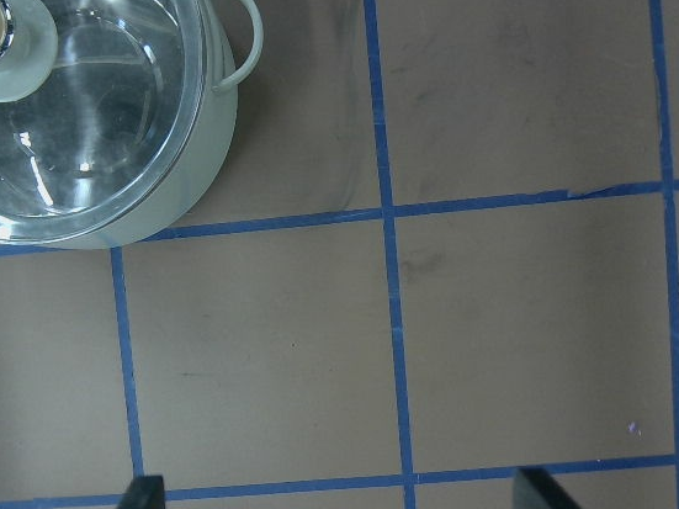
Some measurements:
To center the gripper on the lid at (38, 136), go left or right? left
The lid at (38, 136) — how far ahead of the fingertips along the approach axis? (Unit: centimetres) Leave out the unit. 30.0
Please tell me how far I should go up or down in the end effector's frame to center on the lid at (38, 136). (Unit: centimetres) 13.8 up
